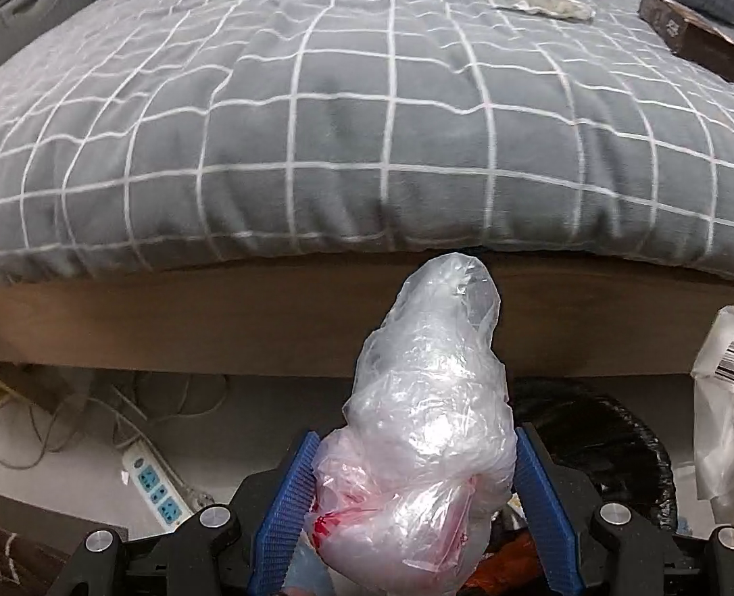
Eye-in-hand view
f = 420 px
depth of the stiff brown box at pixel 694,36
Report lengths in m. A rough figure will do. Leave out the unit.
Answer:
0.25
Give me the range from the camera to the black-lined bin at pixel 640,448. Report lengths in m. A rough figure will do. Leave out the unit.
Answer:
0.33
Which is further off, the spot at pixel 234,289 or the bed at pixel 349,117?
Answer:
spot at pixel 234,289
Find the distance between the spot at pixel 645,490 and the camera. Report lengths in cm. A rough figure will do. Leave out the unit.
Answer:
31
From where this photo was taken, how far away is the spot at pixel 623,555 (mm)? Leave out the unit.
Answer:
53
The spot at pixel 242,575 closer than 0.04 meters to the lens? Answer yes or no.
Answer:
No.
